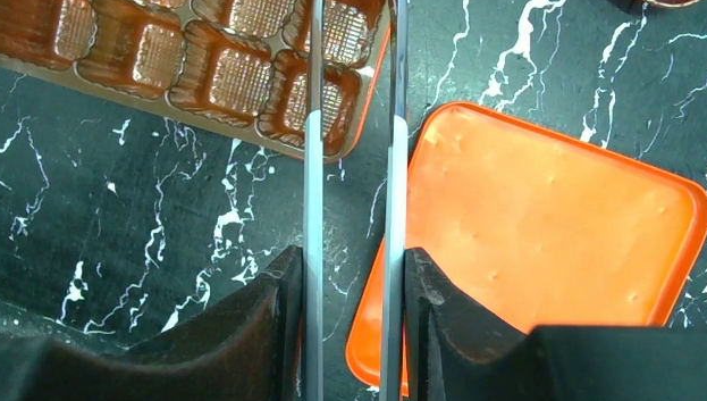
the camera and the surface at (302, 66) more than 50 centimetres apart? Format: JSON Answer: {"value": false}
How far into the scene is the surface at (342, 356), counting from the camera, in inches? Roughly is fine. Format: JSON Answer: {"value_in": 13}
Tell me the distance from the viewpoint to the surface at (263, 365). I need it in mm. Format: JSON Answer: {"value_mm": 91}
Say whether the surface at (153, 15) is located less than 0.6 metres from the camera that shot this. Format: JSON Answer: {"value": true}
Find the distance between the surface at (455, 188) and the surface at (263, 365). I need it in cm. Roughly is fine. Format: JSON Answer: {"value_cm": 23}
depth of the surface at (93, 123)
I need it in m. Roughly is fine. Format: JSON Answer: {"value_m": 0.30}
